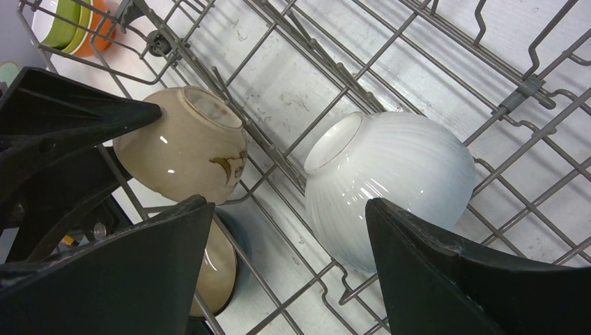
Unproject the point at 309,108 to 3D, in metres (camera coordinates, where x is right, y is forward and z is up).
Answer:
(0.018, 0.338, 0.065)

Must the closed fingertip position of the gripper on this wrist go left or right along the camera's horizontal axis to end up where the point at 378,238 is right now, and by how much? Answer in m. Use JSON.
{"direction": "right", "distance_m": 0.040}

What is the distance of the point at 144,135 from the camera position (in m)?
0.228

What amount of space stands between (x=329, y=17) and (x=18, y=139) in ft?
0.968

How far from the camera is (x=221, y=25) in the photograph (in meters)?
0.394

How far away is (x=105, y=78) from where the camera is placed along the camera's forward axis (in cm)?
49.2

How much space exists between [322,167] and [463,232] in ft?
0.550

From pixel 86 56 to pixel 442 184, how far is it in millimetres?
551

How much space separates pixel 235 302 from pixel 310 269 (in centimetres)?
11.4

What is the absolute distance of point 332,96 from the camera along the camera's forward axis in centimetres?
32.8

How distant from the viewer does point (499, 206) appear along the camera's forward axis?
259mm

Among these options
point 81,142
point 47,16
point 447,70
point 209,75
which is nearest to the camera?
point 81,142

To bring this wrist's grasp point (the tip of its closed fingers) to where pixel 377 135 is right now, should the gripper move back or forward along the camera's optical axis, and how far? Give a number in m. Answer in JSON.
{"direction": "forward", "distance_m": 0.029}

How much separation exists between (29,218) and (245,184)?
0.702 feet

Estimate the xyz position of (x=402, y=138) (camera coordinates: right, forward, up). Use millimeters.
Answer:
(63, 173, 16)

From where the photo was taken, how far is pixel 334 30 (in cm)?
32.9

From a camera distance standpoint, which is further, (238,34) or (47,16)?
(47,16)

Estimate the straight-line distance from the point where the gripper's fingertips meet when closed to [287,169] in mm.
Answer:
191

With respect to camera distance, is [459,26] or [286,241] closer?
[459,26]

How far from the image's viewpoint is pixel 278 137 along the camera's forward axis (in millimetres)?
354

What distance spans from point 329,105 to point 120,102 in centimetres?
19.7

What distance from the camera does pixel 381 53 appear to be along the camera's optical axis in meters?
0.294

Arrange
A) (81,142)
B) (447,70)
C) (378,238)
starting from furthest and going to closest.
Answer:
(447,70) > (81,142) > (378,238)

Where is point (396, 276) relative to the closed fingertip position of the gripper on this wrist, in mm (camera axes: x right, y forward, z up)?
(41, -39, -22)

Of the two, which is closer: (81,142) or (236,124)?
(81,142)

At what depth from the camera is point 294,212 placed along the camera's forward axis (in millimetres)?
340

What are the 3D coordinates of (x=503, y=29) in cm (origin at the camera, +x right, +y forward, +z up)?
(18.4, 26.1, 12.0)
